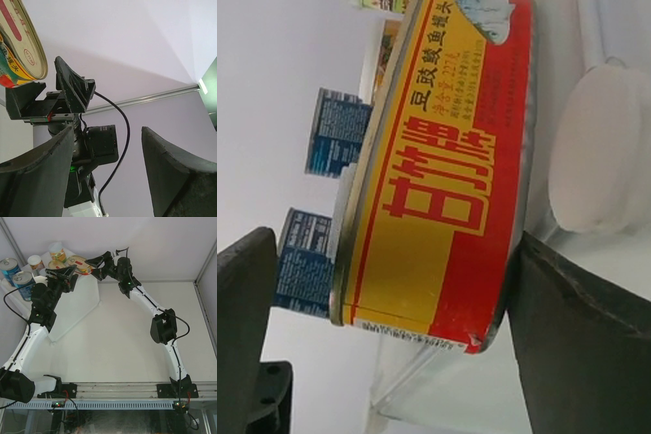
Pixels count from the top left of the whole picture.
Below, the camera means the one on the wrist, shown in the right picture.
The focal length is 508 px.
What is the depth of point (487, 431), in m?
0.426
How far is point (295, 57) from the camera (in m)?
0.577
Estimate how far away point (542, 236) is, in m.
0.137
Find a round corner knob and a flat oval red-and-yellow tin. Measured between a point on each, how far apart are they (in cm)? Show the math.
Round corner knob: at (611, 166), depth ≈ 9.7 cm
Flat oval red-and-yellow tin: at (436, 173), depth ≈ 12.7 cm
Offset across the image ≈ 3.1 cm
Depth offset = 12.7 − 9.7 = 3.0 cm
Total distance = √(offset across the image² + depth offset²) = √(3.1² + 3.0²) = 4.3 cm
